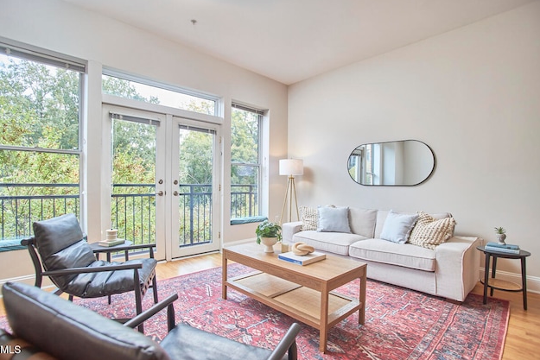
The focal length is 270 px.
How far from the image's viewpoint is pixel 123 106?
10.8 feet

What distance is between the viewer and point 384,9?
2.92 m

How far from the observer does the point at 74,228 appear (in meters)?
2.17

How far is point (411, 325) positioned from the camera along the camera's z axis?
82.7 inches

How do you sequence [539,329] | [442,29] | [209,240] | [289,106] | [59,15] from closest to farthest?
[539,329] → [59,15] → [442,29] → [209,240] → [289,106]

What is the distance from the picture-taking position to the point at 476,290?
283cm

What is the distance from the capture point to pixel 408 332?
199 centimetres

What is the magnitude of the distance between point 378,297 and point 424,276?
0.49 meters

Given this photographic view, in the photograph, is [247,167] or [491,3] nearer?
[491,3]

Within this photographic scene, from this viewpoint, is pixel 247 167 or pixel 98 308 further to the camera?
pixel 247 167

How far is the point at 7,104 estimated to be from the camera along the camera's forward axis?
103 inches

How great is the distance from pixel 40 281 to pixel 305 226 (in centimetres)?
292

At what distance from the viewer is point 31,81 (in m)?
2.75

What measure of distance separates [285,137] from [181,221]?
98.5 inches

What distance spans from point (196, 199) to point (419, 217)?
9.79 ft

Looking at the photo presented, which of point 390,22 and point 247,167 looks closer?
point 390,22

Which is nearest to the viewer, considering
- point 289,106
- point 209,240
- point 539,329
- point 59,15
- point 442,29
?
point 539,329

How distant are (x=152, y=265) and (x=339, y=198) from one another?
3.09 metres

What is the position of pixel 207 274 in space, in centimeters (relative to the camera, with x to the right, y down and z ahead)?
(-74, 113, 316)

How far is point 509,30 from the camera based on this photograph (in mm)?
2956

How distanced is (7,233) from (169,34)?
289 centimetres

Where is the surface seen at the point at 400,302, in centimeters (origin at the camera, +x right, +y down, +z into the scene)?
(122, 115, 251)

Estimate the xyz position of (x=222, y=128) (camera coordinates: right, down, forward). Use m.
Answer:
(-0.76, -0.82, 4.26)
